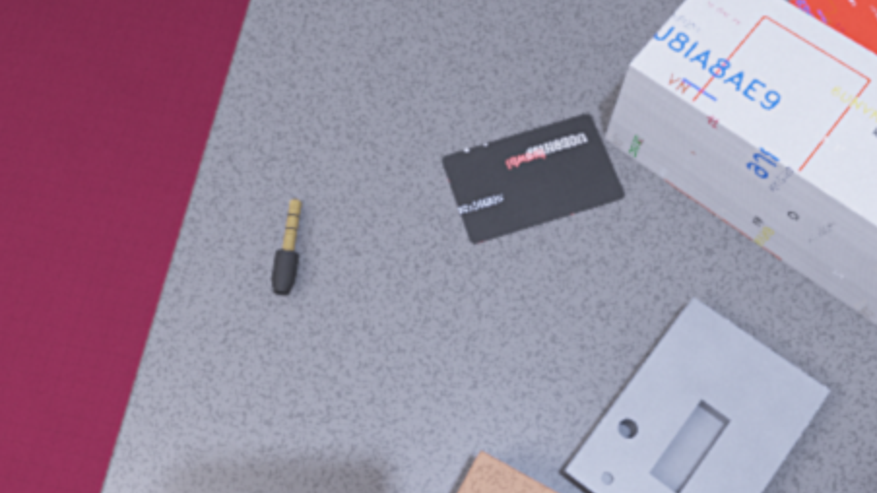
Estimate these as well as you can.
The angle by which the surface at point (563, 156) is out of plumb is 90 degrees.
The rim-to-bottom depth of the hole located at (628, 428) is 1.7cm.
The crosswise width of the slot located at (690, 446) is 1.6cm.
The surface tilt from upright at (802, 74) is 90 degrees.
